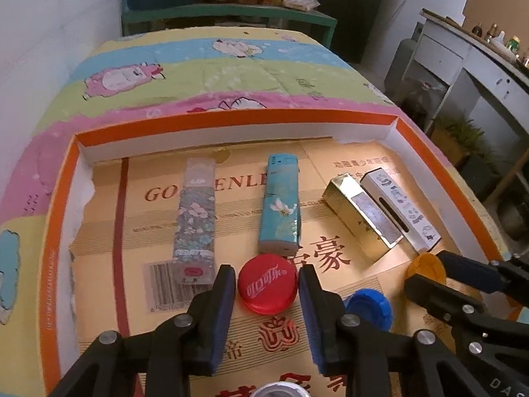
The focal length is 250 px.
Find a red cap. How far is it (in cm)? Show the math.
Pixel: (268, 278)
Endpoints: (267, 253), (267, 314)
Size in the image = 314 - 253 = 61 px
Physical size: about 3.0 cm
Depth = focal length * physical size / size in the image = 250 * 3.0 / 61 = 12.3 cm
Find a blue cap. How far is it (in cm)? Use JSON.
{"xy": [369, 304], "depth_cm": 12.5}
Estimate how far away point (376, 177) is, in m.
0.18
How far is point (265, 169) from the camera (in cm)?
18.7
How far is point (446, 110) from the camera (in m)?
1.01
